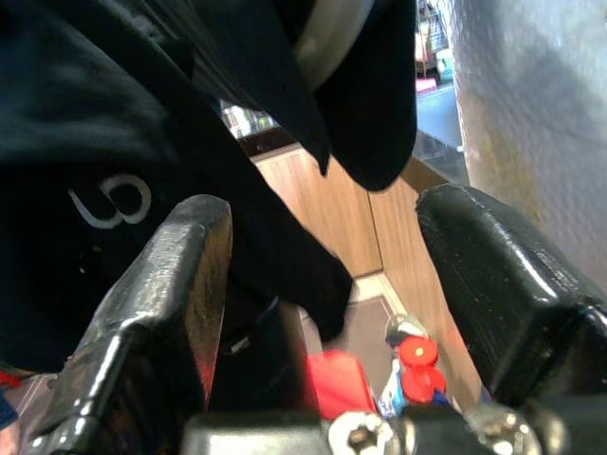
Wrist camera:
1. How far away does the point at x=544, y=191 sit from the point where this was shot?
0.209 m
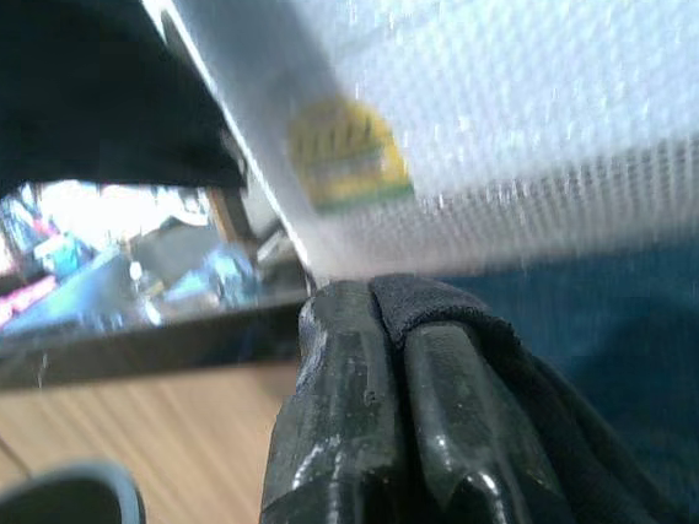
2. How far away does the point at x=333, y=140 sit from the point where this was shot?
0.332 m
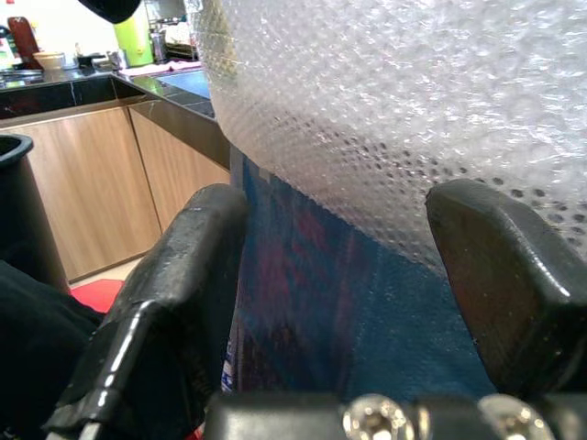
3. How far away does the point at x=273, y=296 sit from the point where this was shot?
0.361 m
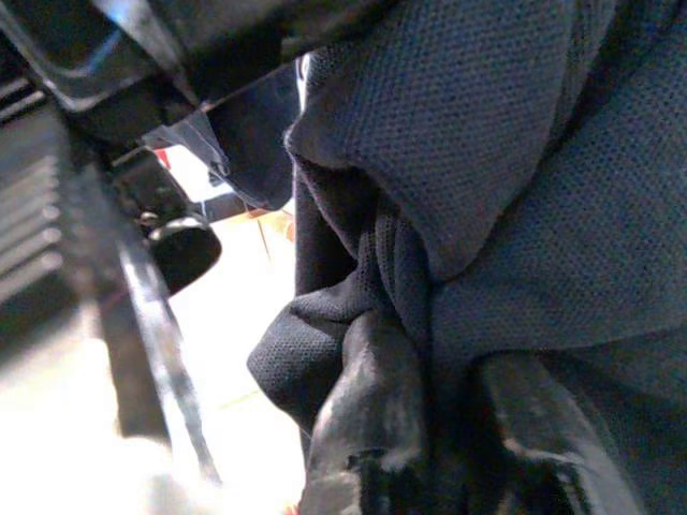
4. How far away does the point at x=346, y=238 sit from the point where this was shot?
0.088 m
